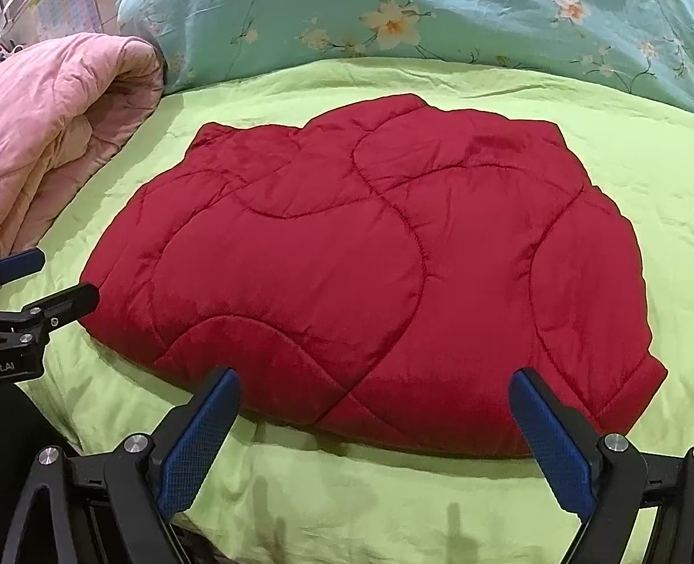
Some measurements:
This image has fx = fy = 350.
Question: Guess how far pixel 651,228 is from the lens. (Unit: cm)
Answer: 26.6 cm.

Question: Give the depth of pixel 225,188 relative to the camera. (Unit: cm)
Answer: 28.2 cm.

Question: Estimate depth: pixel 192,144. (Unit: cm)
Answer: 40.2 cm.

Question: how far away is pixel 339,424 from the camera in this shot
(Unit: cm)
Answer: 19.3 cm.

